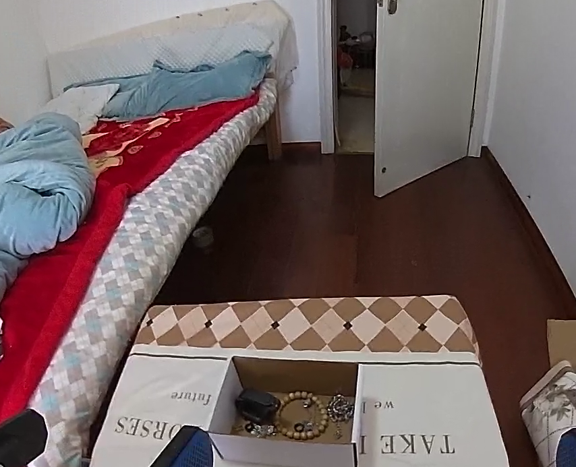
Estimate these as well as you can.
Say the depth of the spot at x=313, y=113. 2.37 m
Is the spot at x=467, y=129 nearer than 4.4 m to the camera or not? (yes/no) yes
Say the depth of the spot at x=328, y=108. 2.32 m
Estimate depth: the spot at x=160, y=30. 2.13 m
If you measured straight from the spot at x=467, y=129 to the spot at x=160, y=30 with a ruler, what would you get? 1.86 m
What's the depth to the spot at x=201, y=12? 2.08 m
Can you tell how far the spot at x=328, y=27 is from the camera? 2.07 m
